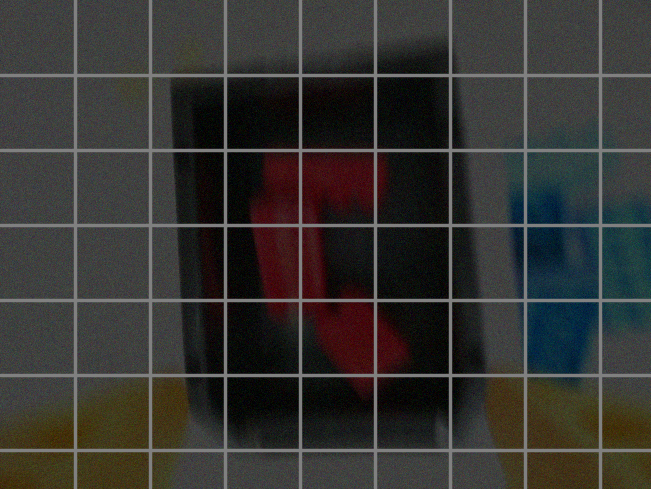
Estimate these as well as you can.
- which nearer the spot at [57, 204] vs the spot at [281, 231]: the spot at [281, 231]
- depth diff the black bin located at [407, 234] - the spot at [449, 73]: 0.07 metres
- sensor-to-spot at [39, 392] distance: 0.26 metres
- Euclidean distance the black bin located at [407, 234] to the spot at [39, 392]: 0.26 metres
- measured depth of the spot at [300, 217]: 0.20 metres
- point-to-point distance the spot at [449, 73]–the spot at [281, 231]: 0.10 metres
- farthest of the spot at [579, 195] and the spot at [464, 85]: the spot at [579, 195]
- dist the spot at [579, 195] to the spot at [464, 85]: 0.11 metres
